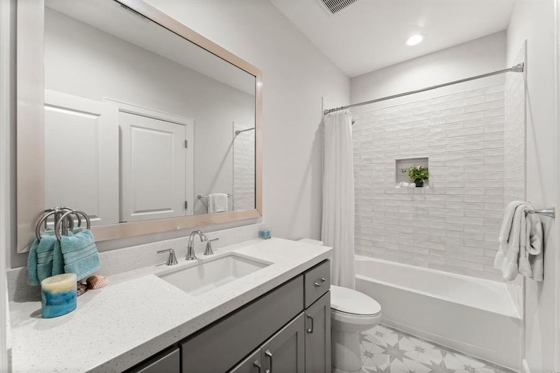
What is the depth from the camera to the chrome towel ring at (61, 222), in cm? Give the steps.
Edge pixels: (54, 230), (88, 216)
True size parallel to the image plane ≈ 12.9 cm
Apparent size = sqrt((88 - 54)^2 + (230 - 216)^2) = 37 px
Focal length ≈ 240 px
Depth = focal length * true size / apparent size = 240 * 12.9 / 37 = 83.7 cm
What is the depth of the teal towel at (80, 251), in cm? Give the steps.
Edge pixels: (71, 233), (84, 279)
True size parallel to the image plane ≈ 16.2 cm
Apparent size = sqrt((84 - 71)^2 + (279 - 233)^2) = 48 px
Depth = focal length * true size / apparent size = 240 * 16.2 / 48 = 81.0 cm
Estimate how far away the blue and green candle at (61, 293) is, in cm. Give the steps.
Edge pixels: (58, 274), (58, 316)
True size parallel to the image plane ≈ 12.2 cm
Apparent size = 316 - 274 = 42 px
Depth = focal length * true size / apparent size = 240 * 12.2 / 42 = 69.7 cm
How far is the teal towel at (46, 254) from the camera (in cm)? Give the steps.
Edge pixels: (51, 230), (30, 285)
True size parallel to the image plane ≈ 19.1 cm
Apparent size = sqrt((51 - 30)^2 + (285 - 230)^2) = 59 px
Depth = focal length * true size / apparent size = 240 * 19.1 / 59 = 77.7 cm
